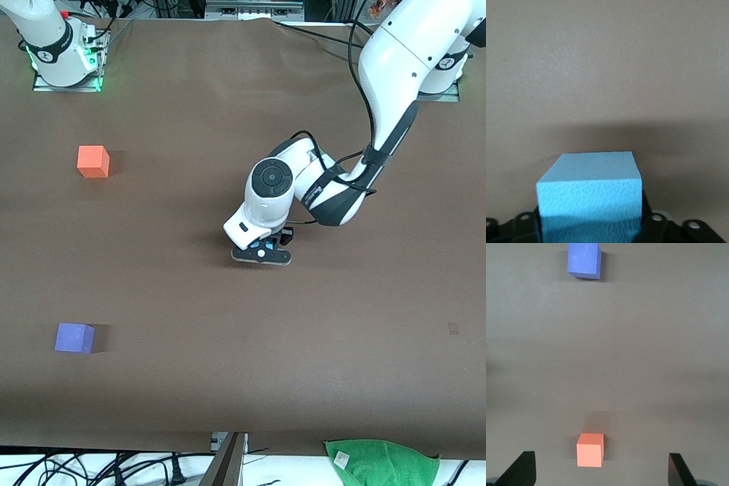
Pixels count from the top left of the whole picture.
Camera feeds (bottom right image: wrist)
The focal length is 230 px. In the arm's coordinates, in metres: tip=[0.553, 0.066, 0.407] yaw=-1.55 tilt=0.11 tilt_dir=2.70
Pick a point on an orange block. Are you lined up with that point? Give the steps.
Orange block: pixel (590, 449)
Spot straight below the gripper: (620, 364)
Offset right in the picture ≈ -0.075 m
Offset up in the picture ≈ -0.210 m
Picture right, in the arm's axes = (cos(yaw), sin(yaw)) = (cos(-1.55), sin(-1.55)) = (0.021, -1.000)
Picture up, in the arm's axes = (-sin(yaw), cos(yaw)) = (1.000, 0.021)
Move = offset right × picture right + offset up × picture up = -0.075 × (0.021, -1.000) + (-0.210) × (1.000, 0.021) = (-0.212, 0.071) m
Target = tip + move = (0.553, 0.066) + (-0.212, 0.071) = (0.341, 0.137) m
Distance to move = √((-0.212)² + 0.071²) = 0.224 m
Lined up (within 0.02 m)? 0.224 ≥ 0.02, so no
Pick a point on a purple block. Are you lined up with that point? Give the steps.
Purple block: pixel (584, 258)
Spot straight below the gripper: (620, 364)
Offset right in the picture ≈ -0.069 m
Offset up in the picture ≈ 0.228 m
Picture right, in the arm's axes = (cos(yaw), sin(yaw)) = (cos(-1.55), sin(-1.55)) = (0.021, -1.000)
Picture up, in the arm's axes = (-sin(yaw), cos(yaw)) = (1.000, 0.021)
Move = offset right × picture right + offset up × picture up = -0.069 × (0.021, -1.000) + 0.228 × (1.000, 0.021) = (0.227, 0.074) m
Target = tip + move = (0.553, 0.066) + (0.227, 0.074) = (0.780, 0.140) m
Distance to move = √(0.227² + 0.074²) = 0.239 m
Lined up (within 0.02 m)? 0.239 ≥ 0.02, so no
